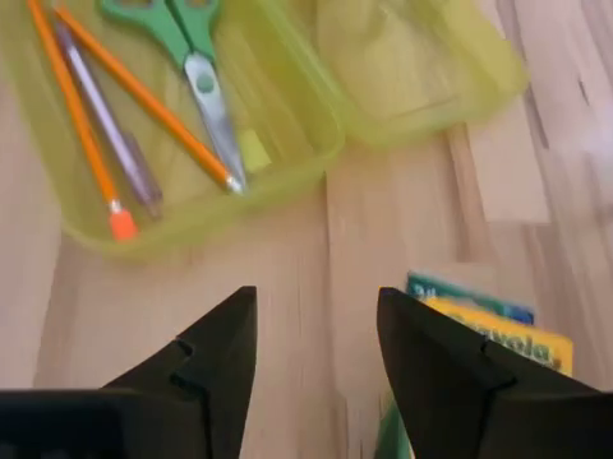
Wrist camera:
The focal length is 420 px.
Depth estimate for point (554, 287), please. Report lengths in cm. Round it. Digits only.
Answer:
23
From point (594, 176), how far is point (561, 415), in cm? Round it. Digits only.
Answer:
27
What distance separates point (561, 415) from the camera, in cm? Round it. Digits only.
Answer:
5
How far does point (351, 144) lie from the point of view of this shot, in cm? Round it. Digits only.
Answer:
24
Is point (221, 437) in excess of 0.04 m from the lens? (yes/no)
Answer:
yes
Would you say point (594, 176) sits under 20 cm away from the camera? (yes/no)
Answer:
no
